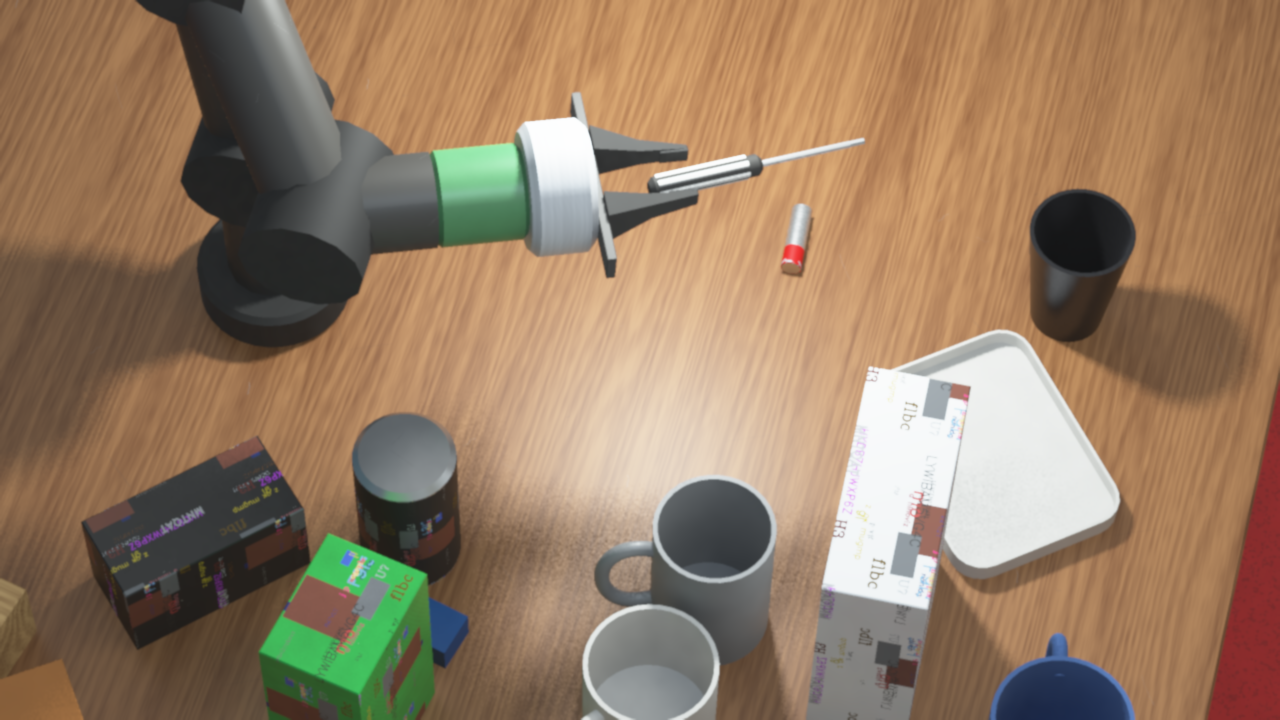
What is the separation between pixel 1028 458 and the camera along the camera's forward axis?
244.8 cm

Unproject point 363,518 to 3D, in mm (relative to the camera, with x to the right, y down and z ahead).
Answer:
(-176, 101, 2335)

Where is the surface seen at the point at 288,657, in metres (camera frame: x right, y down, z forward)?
(-0.210, 0.177, 2.184)

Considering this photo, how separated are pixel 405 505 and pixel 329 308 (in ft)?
0.76

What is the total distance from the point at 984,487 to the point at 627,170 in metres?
0.35

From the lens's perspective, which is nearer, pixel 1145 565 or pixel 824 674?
pixel 824 674

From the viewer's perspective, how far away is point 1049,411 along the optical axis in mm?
2468

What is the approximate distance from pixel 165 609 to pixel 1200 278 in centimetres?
74.8

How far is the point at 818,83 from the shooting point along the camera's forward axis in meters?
2.62

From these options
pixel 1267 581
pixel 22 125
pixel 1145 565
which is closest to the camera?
pixel 1145 565

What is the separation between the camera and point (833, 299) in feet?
8.26

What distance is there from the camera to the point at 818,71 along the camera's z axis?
2620 millimetres

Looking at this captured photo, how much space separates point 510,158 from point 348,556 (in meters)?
0.26

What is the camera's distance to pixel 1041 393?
8.121 feet

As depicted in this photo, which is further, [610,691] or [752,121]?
[752,121]

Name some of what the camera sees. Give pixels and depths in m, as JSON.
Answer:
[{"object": "can", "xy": [408, 492], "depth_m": 2.288}, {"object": "mug", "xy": [706, 546], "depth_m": 2.382}]

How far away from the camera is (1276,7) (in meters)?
2.66

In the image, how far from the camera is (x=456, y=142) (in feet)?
8.47
